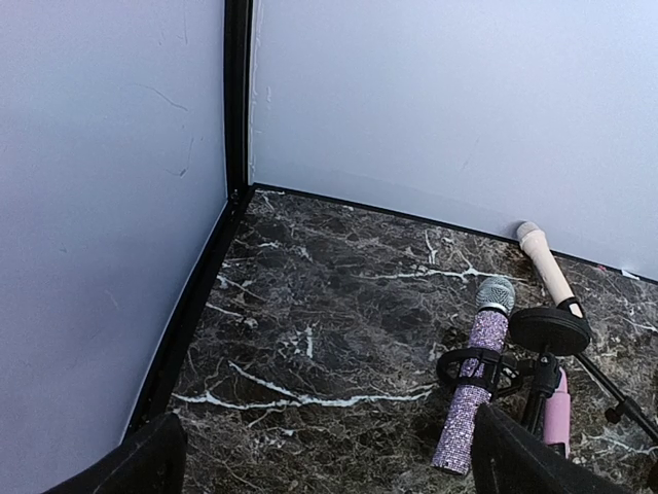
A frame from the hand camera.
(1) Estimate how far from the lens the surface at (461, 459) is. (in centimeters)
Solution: 26.7 cm
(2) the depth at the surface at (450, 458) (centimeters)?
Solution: 27.1 cm
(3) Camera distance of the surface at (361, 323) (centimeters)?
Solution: 42.0 cm
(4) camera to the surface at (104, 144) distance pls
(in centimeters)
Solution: 23.1 cm
